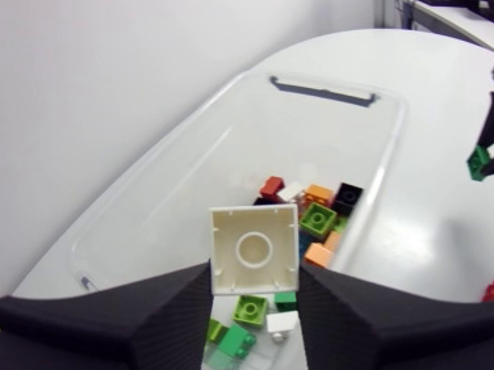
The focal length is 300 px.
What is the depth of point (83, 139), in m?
0.451
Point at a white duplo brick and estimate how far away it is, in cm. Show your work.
Position in the image: (255, 247)
Endpoints: (211, 251), (297, 248)
Size in pixels = √((297 - 211)² + (251 - 248)²) = 86 px
Physical size ≈ 3.0 cm
Distance = focal length · physical size / size in pixels = 300 · 3.0 / 86 = 10.5 cm
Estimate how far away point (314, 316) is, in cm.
7.8
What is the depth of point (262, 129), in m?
0.364
